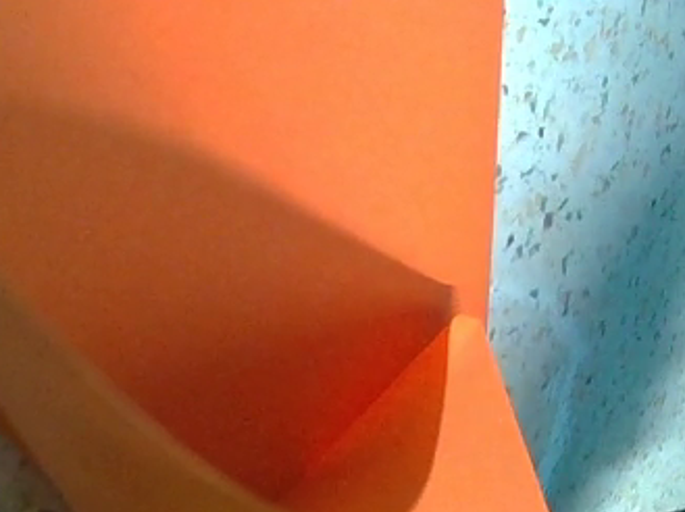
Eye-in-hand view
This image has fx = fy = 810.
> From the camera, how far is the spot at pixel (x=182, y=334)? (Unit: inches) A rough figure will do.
approximately 3 inches
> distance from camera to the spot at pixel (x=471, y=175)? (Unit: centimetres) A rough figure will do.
approximately 10 centimetres
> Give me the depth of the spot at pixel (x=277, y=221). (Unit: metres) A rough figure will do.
approximately 0.08 metres
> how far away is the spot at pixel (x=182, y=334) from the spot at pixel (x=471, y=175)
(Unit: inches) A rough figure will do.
approximately 2 inches
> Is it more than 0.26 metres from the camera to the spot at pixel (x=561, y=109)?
nope
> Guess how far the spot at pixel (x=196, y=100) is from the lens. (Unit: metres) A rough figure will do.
approximately 0.06 metres
